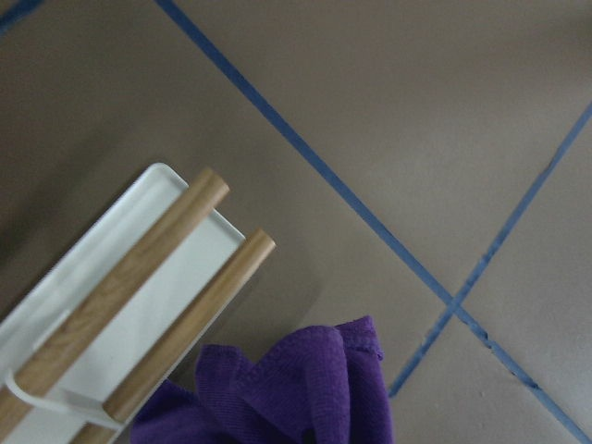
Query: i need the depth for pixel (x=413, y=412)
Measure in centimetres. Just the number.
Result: 39.1
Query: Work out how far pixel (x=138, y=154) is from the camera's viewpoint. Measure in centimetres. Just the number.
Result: 31.9
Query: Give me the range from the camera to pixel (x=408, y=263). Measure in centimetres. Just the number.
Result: 38.9
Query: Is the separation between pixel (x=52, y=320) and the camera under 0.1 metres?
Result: Nope.
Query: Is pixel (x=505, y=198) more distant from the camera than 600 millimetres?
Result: Nope.
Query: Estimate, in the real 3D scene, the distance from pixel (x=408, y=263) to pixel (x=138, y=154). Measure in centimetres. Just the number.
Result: 24.5
